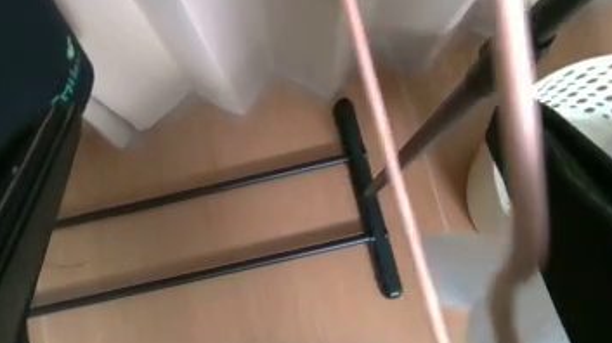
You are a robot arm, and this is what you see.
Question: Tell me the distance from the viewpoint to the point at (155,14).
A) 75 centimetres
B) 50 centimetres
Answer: A

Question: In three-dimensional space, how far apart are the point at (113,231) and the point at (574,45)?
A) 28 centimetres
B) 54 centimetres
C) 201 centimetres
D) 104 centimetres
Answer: D

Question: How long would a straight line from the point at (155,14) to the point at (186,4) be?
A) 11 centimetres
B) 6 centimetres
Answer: A

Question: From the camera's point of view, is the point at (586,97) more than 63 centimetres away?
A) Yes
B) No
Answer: A

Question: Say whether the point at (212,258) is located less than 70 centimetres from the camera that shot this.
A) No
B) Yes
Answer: A

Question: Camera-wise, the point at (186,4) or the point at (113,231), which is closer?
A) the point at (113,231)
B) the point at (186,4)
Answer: B

